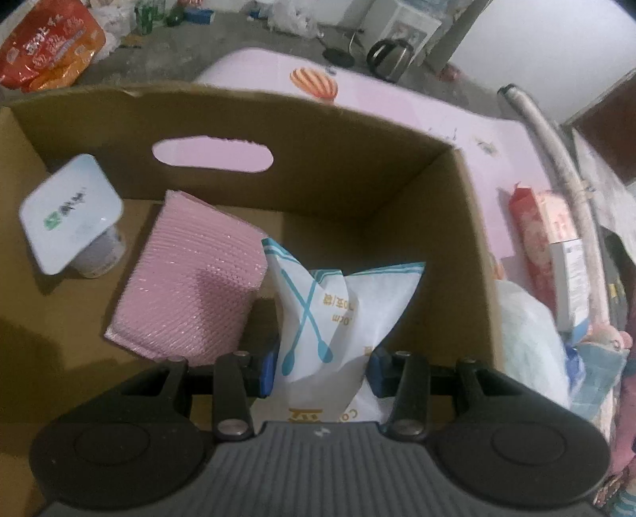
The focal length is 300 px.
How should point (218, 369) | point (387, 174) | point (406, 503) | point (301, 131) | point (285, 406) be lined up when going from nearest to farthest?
point (406, 503) < point (218, 369) < point (285, 406) < point (301, 131) < point (387, 174)

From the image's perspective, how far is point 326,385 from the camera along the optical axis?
11.5 cm

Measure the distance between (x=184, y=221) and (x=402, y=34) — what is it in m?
1.48

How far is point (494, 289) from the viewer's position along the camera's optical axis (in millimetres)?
129

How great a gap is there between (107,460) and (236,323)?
0.14m

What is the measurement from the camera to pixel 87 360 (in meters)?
0.16

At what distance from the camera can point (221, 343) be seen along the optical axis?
167 mm

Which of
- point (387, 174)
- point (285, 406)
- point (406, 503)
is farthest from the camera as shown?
point (387, 174)

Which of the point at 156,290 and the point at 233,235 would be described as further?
the point at 233,235

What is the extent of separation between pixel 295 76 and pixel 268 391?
33.3cm

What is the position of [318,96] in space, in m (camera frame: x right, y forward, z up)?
(-0.002, 0.297, 0.200)

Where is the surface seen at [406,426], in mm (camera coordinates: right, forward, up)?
(20, 60, -36)

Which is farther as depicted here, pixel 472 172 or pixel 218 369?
pixel 472 172

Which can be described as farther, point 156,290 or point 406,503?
point 156,290

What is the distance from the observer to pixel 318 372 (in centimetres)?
11.4

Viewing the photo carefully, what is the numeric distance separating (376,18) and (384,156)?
147.6 centimetres

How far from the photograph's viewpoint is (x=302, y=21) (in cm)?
101.5

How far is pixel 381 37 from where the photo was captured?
106.1 centimetres

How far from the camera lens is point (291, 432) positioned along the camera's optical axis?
0.06m

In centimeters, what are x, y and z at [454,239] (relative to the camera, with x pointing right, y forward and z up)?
(7.2, 14.8, 1.7)

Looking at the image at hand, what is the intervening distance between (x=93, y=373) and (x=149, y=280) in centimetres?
8.9

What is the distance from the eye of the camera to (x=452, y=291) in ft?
0.47

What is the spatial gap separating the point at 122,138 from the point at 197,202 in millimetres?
68
